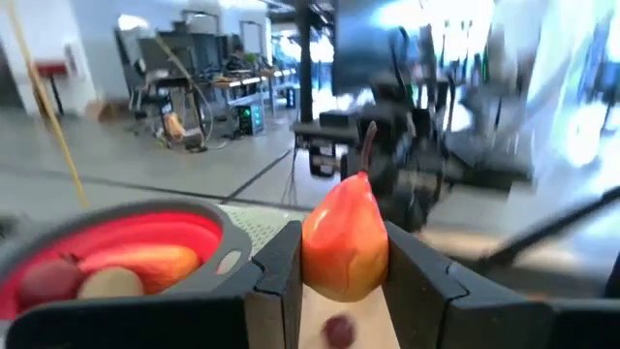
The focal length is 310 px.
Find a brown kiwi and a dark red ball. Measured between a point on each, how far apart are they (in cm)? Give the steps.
Brown kiwi: pixel (114, 281), depth ≈ 26.4 cm
Dark red ball: pixel (339, 328), depth ≈ 42.4 cm
Offset across the image ≈ 23.5 cm
Depth offset = 42.4 - 26.4 = 16.0 cm
Distance = sqrt(offset across the image^2 + depth offset^2) = sqrt(23.5^2 + 16.0^2) = 28.4 cm
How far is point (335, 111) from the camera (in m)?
1.081
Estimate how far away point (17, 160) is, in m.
3.857
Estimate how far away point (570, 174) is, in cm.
310.7
